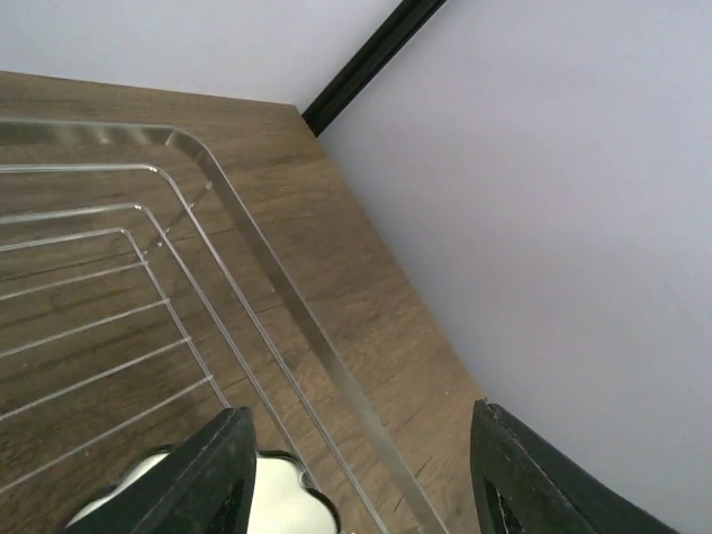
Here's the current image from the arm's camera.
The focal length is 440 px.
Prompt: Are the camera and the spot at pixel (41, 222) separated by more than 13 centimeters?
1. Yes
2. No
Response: 1

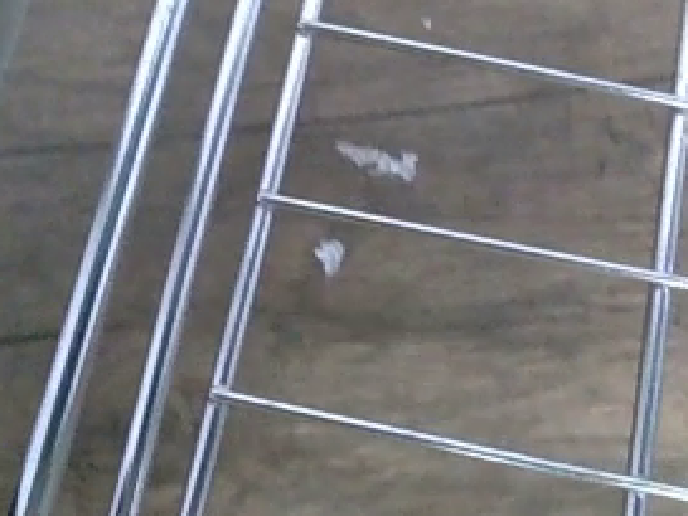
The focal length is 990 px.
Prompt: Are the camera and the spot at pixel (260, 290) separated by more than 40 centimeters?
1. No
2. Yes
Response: 1

